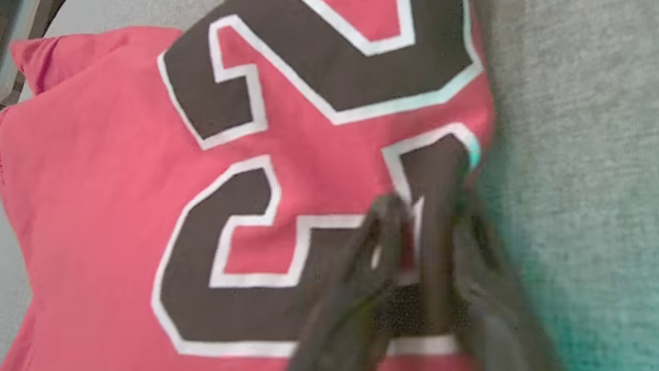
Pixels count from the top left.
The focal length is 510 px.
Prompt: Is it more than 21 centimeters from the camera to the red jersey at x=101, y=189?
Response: nope

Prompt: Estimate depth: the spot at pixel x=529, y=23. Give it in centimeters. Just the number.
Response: 9.9

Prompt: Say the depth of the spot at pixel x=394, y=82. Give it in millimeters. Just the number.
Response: 96

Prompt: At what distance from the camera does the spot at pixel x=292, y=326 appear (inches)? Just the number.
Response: 3.8

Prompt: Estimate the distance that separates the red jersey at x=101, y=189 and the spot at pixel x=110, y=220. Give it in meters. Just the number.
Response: 0.013

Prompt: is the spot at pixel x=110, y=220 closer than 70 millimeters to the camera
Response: nope

